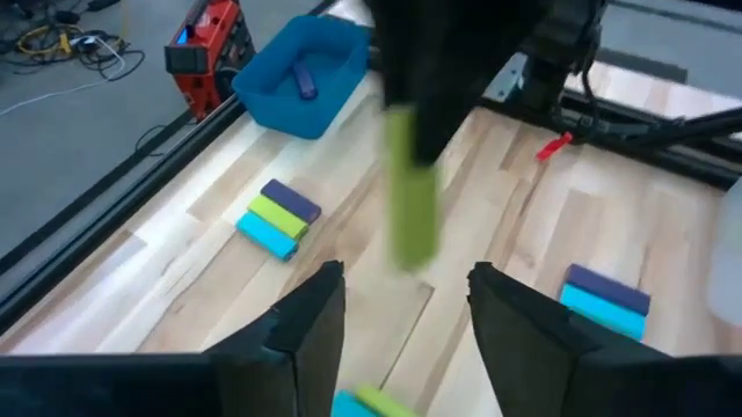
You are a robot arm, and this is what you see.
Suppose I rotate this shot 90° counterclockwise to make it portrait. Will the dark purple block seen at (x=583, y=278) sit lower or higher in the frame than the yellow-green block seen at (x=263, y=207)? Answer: Higher.
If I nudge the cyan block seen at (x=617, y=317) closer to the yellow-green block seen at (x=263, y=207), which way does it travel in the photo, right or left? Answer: Left.
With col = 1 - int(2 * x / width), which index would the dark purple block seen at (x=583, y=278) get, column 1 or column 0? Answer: Column 0.
